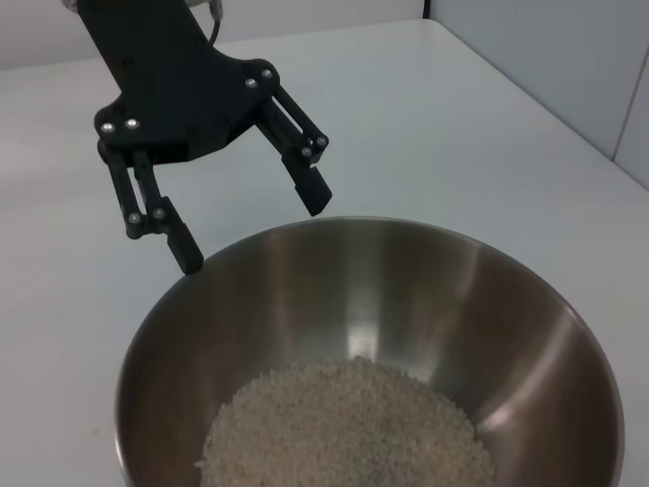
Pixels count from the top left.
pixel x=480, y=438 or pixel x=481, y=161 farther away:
pixel x=481, y=161
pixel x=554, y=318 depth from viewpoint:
12.7 inches
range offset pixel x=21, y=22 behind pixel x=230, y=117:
16.3 inches
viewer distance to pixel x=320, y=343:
15.4 inches
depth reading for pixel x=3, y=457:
13.6 inches
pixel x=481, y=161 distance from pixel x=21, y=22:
21.4 inches
